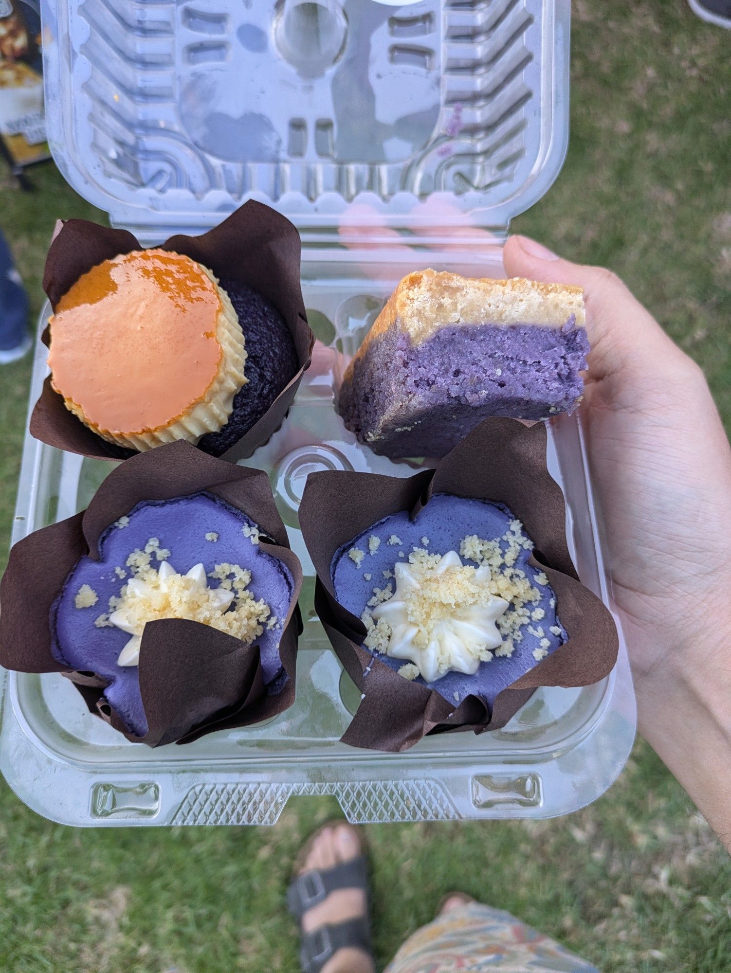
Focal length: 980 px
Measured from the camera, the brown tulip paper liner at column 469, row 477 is 11.0 in away.
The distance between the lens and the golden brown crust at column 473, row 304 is 10.4 in.
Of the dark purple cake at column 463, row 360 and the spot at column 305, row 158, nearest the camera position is the dark purple cake at column 463, row 360.
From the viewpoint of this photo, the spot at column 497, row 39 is 12.9 in away.
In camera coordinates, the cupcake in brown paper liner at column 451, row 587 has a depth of 10.5 in.
